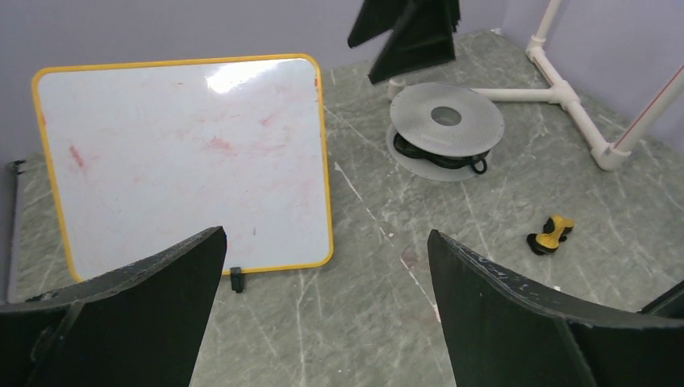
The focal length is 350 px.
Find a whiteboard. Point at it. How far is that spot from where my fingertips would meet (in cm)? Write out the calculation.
Where the fingertips would meet: pixel (326, 236), depth: about 14.9 cm
Whiteboard: pixel (184, 140), depth: about 43.9 cm
Forward = object depth - fingertip depth = 43.9 - 14.9 = 29.0 cm
Right of the fingertips: about -19.3 cm
Down from the fingertips: about -8.7 cm
Distance = sqrt(forward^2 + right^2 + down^2) = sqrt(29.0^2 + (-19.3)^2 + (-8.7)^2) = 35.9 cm
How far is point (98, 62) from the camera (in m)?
0.593
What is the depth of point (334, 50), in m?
0.784
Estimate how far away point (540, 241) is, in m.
0.509
